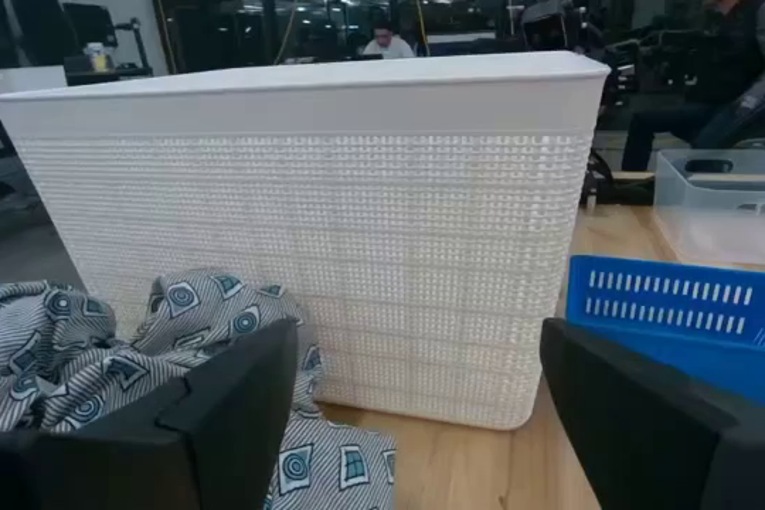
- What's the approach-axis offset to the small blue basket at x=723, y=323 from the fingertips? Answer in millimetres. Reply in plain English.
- The remaining forward travel before the fingers are even with the small blue basket at x=723, y=323 is 233 millimetres.
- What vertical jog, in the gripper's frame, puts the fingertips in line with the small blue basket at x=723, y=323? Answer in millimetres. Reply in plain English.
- For the arm to point straight at the small blue basket at x=723, y=323, its up/down shift in the end effector's frame is 119 millimetres down.
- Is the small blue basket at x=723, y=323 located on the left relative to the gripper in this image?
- no
